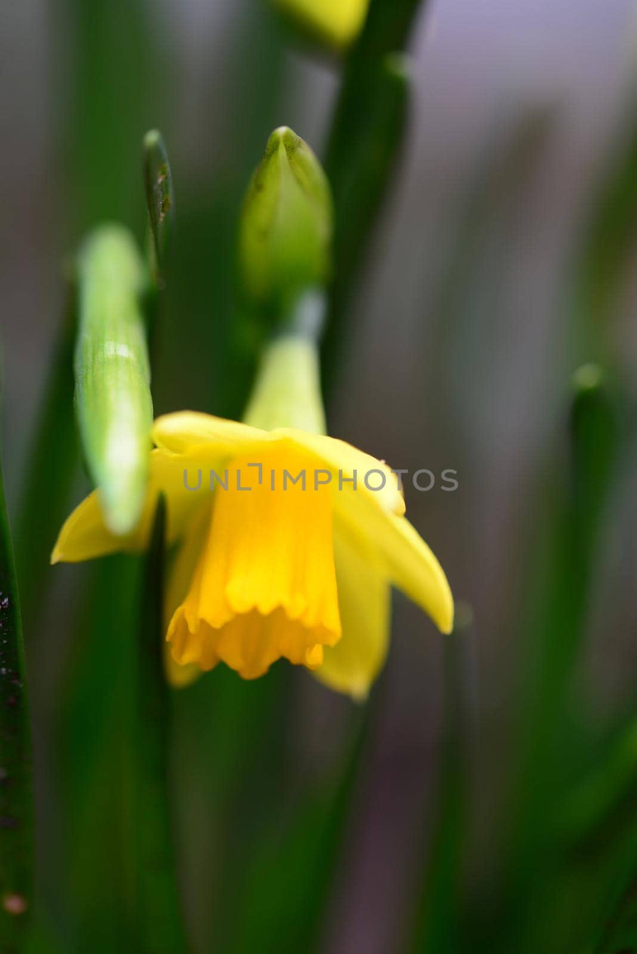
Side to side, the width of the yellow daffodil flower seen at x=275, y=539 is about 4.0 cm.
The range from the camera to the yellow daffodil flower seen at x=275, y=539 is 14.1 cm.
